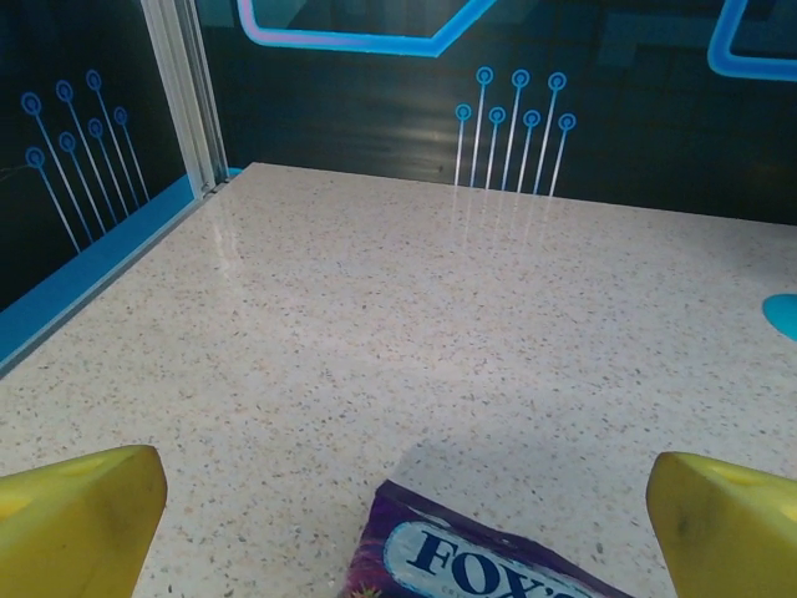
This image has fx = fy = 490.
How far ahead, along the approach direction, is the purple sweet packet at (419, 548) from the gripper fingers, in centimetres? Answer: 7.6 centimetres.
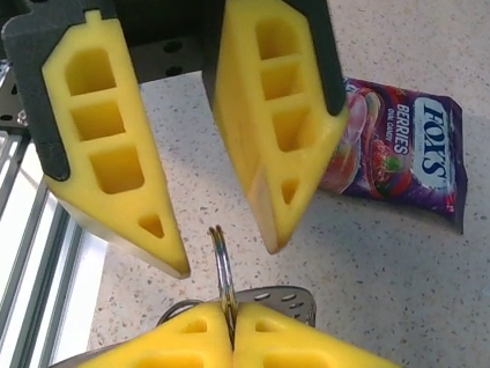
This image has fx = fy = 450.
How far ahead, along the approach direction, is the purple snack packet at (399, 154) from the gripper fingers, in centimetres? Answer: 25.7 centimetres.
